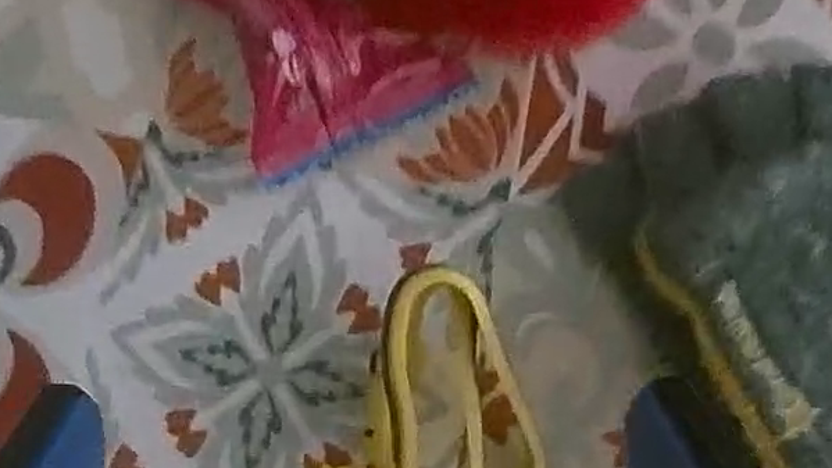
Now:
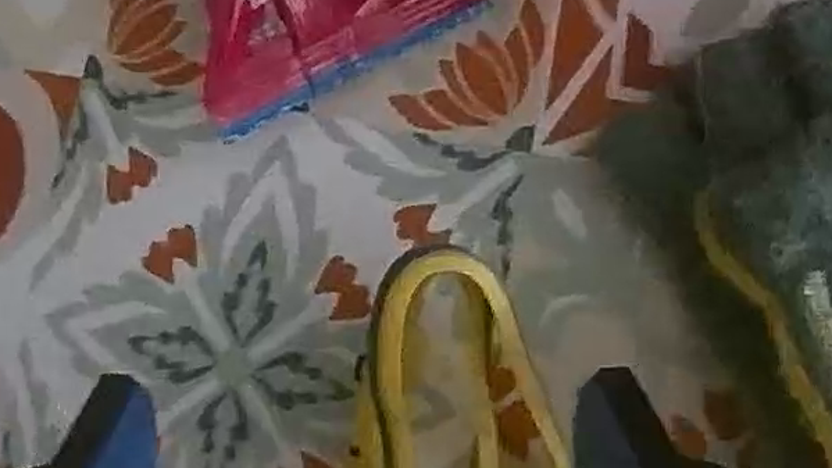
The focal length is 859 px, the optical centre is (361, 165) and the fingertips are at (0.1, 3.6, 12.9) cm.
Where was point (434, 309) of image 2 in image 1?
[431, 324]
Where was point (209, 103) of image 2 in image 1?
[254, 160]
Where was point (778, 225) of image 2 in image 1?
[697, 247]
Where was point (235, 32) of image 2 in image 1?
[276, 105]
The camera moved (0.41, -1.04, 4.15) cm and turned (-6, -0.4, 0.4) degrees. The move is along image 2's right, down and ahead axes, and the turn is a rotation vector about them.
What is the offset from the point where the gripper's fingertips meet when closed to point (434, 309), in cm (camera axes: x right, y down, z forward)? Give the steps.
Same point in image 1: (431, 324)
Lens distortion: small
With the camera's turn undone = (431, 324) rotated by (6, 0.4, -0.4) degrees = (437, 232)
Disparity in y = 232 - 309 = -77 px
Pixels from centre = 232 - 165 = 67 px
Depth = (focal length × move down - pixels from centre × move ahead) / disparity = (859 × (-1.04) - 67 × 4.15) / (-77) = (-893.36 - 278.05) / (-77) = -1171.41 / (-77) = 15.2 cm
Right of the camera = (x - centre x) × depth / focal length = (434 - 361) × 15.2 / 859 = 1.3 cm
Down from the camera = (y - centre y) × depth / focal length = (309 - 165) × 15.2 / 859 = 2.5 cm
From the fingertips = (right, down, depth) - fingertips = (1.3, 2.5, 15.2) - (0.1, 3.6, 12.9) = (1.2, -1.1, 2.3) cm
Would closing now pinch that exact spot? no
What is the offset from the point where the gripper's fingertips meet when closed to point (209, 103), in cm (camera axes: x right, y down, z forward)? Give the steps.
Same point in image 1: (254, 160)
Lens distortion: small
With the camera's turn undone = (254, 160) rotated by (6, 0.4, -0.4) degrees = (259, 70)
Disparity in x = 259 - 209 = 50 px
Pixels from centre = 259 - 361 = -102 px
Depth = (focal length × move right - pixels from centre × move ahead) / disparity = (859 × 0.41 - (-102) × 4.15) / 50 = (352.19 - (-423.3)) / 50 = 775.49 / 50 = 15.5 cm
Right of the camera = (x - centre x) × depth / focal length = (209 - 361) × 15.5 / 859 = -2.7 cm
Down from the camera = (y - centre y) × depth / focal length = (103 - 165) × 15.5 / 859 = -1.1 cm
From the fingertips = (right, down, depth) - fingertips = (-2.7, -1.1, 15.5) - (0.1, 3.6, 12.9) = (-2.8, -4.7, 2.6) cm
Would closing now pinch that exact spot? no
